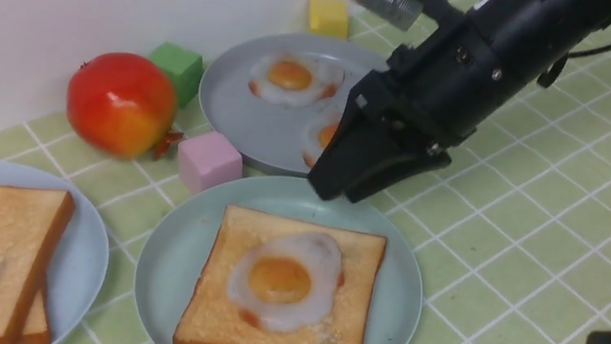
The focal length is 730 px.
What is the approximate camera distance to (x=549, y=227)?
55.9 cm

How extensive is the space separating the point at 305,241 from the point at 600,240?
0.776 feet

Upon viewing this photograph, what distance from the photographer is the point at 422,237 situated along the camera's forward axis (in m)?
0.540

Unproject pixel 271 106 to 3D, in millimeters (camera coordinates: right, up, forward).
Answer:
(-29, 56, 629)

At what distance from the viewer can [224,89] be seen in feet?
2.091

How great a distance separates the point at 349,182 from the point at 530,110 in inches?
11.10

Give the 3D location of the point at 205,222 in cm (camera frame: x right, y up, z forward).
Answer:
(-7.1, -3.6, 52.4)

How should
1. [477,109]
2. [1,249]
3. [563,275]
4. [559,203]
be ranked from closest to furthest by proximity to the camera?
[477,109]
[1,249]
[563,275]
[559,203]

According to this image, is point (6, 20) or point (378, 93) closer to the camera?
point (378, 93)

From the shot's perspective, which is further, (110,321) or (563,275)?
(563,275)

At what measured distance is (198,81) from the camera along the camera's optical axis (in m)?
0.630

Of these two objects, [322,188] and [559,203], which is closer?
[322,188]

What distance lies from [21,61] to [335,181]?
0.263 m

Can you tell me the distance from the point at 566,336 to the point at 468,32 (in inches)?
8.73

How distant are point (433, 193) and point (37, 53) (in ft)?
1.045

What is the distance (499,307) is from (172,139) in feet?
0.892

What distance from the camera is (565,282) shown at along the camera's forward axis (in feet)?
1.703

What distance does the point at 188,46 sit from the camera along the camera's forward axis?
0.649 m

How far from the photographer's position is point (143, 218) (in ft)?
1.737

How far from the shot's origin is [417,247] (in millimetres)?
531

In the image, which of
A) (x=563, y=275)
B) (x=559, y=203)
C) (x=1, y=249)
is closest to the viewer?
(x=1, y=249)

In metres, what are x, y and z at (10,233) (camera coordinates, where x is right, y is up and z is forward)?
(-0.182, -0.038, 0.463)

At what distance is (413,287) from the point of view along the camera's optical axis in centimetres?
48.2
